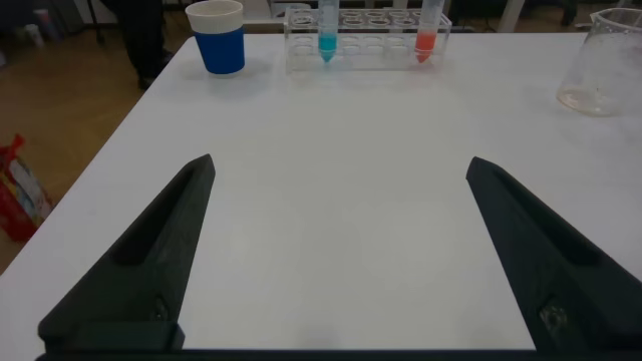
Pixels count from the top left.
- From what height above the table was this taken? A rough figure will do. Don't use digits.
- nine inches
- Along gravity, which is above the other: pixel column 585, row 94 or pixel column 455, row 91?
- pixel column 585, row 94
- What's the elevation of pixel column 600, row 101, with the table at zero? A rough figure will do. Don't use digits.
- one inch
